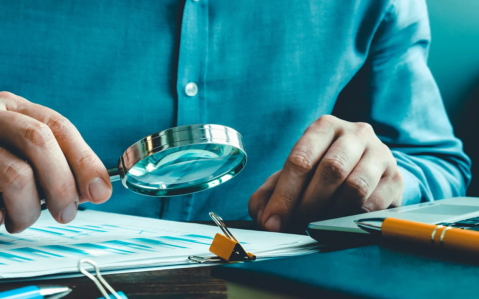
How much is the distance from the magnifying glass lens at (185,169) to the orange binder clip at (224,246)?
Measured point to point, the magnifying glass lens at (185,169) and the orange binder clip at (224,246) are 7.3 centimeters apart.

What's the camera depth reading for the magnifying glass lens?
The camera's distance to the magnifying glass lens comes out to 37.0 centimeters.

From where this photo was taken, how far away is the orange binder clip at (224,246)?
The range from the camera to the orange binder clip at (224,246) is 31.4 centimeters.

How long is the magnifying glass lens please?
The maximum extent of the magnifying glass lens is roughly 7.4 centimeters.

